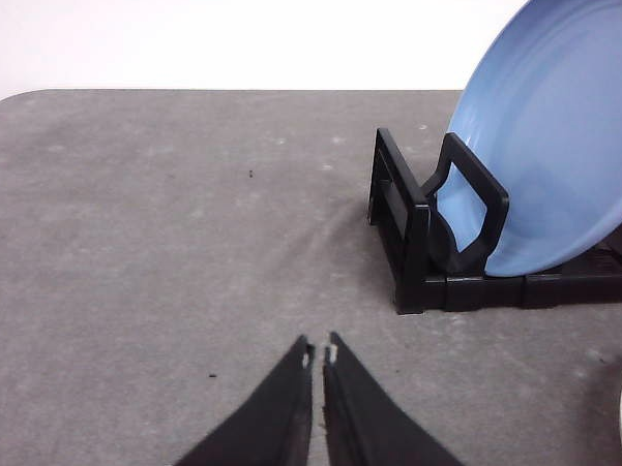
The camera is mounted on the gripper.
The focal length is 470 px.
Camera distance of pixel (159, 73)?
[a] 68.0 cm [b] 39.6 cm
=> a
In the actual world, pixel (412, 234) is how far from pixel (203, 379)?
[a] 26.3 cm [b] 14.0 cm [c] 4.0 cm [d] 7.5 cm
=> b
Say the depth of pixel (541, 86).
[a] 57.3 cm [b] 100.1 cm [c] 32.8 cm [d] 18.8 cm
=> c
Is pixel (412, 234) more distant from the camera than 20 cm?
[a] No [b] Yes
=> b
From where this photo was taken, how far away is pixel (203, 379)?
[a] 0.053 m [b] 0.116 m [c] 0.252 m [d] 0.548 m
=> c
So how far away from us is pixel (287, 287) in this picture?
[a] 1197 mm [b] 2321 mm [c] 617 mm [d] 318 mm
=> d
